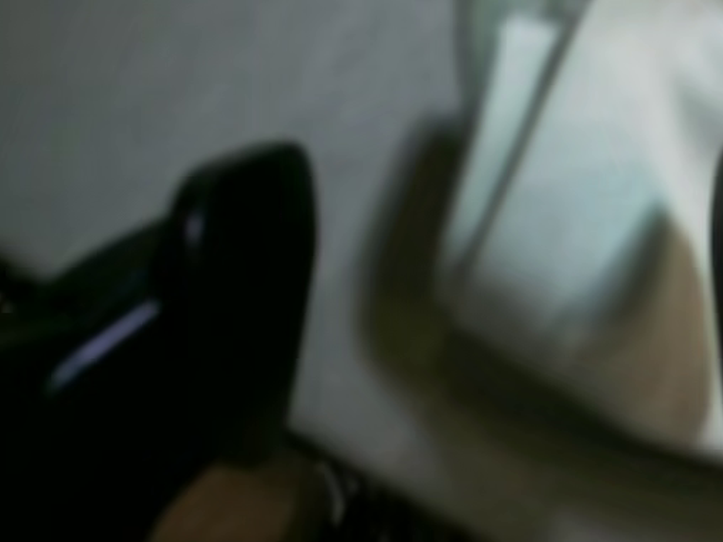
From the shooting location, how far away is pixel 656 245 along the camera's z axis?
0.408 ft

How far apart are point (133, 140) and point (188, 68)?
0.015 m

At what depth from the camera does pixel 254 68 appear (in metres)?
0.139

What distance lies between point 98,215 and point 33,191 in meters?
0.010

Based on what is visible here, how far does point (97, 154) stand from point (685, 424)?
0.113 metres

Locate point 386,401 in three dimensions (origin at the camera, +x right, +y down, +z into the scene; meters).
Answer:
(0.005, 0.024, 0.145)

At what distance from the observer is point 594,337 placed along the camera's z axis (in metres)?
0.126

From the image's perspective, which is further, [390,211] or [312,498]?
[312,498]

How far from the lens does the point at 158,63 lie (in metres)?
0.138

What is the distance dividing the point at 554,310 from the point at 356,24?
0.204 feet

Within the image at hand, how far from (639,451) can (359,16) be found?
99 mm

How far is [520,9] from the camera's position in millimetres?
141

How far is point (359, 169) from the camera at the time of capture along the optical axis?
142mm

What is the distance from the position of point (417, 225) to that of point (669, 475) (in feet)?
0.234

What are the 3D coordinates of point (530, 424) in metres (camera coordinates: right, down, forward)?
(0.033, 0.030, 0.146)

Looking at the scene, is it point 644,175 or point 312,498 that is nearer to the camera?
point 644,175

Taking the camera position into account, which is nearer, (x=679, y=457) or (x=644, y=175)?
(x=644, y=175)

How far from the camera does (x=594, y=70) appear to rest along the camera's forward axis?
0.387ft

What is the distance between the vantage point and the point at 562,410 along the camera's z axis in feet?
0.477

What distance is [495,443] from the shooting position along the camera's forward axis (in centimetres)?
14.7

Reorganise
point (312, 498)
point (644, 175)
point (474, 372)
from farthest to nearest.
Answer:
point (312, 498) > point (474, 372) > point (644, 175)

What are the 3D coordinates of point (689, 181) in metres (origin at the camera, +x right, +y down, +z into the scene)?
(0.057, -0.016, 0.127)

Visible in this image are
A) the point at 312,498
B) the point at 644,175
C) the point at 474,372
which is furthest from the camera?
the point at 312,498
